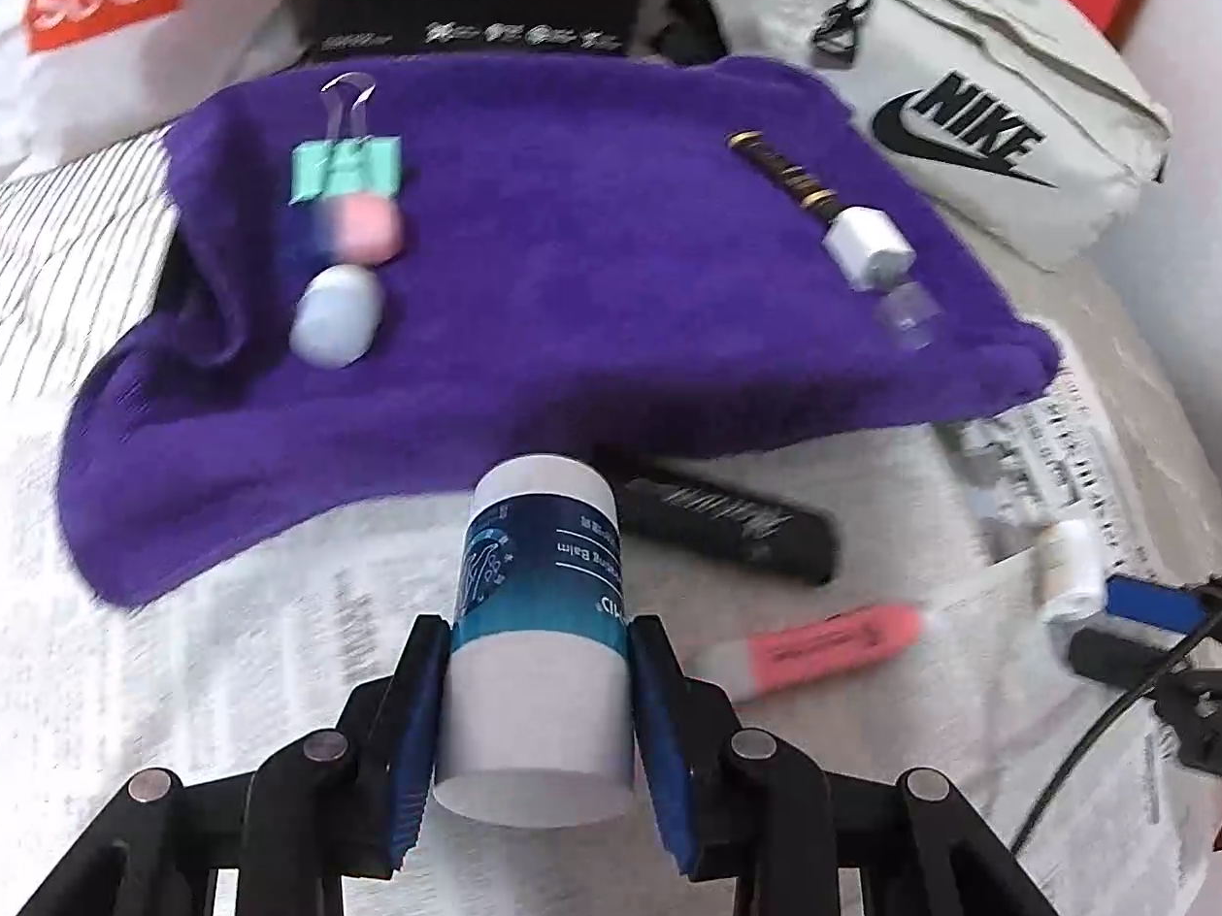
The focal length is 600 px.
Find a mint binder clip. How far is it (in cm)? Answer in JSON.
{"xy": [346, 168], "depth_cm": 20.6}
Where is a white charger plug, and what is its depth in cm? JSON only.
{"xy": [866, 244], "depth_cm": 21.4}
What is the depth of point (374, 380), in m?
0.17
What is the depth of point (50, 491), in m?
0.14
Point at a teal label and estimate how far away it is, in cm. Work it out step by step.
Position in the image: (541, 580)
Edge pixels: (462, 571), (620, 576)
Span in the image = sqrt((620 - 462)^2 + (576 - 571)^2) = 158 px
Physical span ≈ 2.9 cm
Distance from the camera = focal length * physical span / span in the image = 600 * 2.9 / 158 = 11.0 cm
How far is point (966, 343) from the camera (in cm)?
21.5
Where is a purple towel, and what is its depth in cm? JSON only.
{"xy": [595, 312], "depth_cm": 19.8}
